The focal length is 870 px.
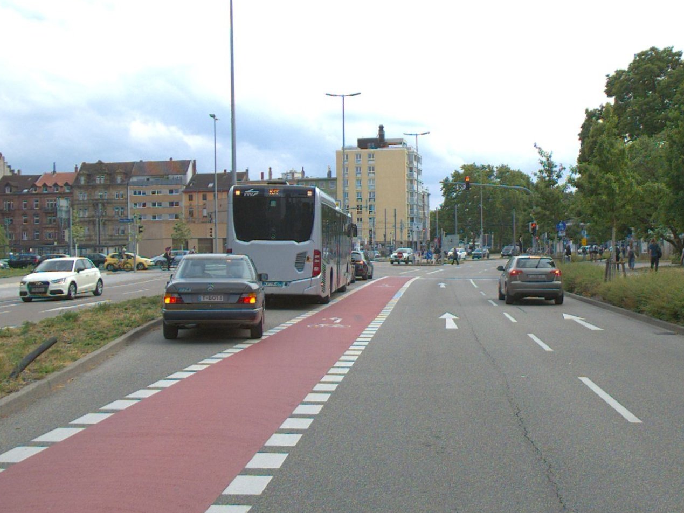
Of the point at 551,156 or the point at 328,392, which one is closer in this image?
the point at 328,392

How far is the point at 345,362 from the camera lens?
1223cm

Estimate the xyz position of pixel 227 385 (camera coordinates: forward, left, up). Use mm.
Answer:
(10080, 1299, -1404)

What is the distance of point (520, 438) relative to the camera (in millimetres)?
7202

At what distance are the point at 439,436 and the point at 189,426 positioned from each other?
7.24 feet

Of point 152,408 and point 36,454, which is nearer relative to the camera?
point 36,454

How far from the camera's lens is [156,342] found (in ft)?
48.9

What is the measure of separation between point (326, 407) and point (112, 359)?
5.02 m

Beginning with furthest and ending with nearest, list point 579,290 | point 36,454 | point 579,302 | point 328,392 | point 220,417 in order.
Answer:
point 579,290 → point 579,302 → point 328,392 → point 220,417 → point 36,454

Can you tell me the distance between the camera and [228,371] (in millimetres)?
11220

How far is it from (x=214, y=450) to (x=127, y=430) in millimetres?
1247

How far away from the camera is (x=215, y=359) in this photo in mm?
12561

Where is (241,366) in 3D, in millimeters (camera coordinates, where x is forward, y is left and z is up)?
(11672, 1317, -1391)

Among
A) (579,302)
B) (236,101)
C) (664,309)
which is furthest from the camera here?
(236,101)

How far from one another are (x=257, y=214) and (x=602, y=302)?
10299mm

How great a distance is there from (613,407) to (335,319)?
1189 centimetres

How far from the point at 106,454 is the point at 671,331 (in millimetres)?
13154

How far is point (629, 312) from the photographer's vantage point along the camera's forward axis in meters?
21.5

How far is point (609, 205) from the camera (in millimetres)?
27179

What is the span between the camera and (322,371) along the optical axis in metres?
11.3

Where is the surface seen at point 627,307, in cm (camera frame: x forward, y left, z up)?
(2214, -743, -128)

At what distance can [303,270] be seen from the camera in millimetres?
23172
